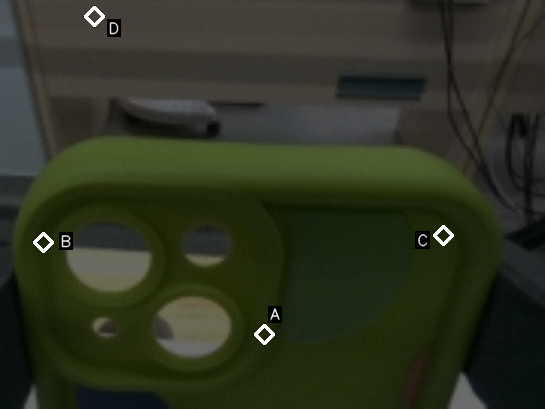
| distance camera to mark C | 7.8 centimetres |
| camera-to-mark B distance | 6.8 centimetres |
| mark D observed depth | 115.7 centimetres |
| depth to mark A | 7.9 centimetres |
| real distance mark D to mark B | 125.3 centimetres |
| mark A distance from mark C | 3.2 centimetres |
